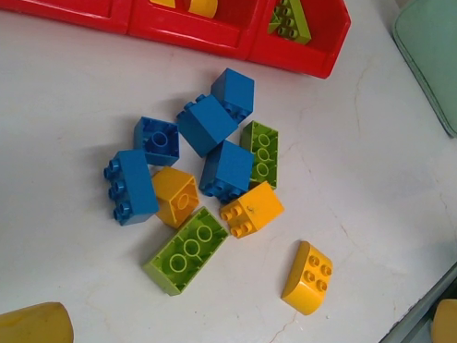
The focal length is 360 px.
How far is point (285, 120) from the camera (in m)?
0.410
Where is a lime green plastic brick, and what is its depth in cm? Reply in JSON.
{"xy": [187, 251], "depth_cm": 28.3}
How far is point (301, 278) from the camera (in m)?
0.323
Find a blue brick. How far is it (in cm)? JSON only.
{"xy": [126, 172], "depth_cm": 25.3}
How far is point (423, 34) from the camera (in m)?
0.601
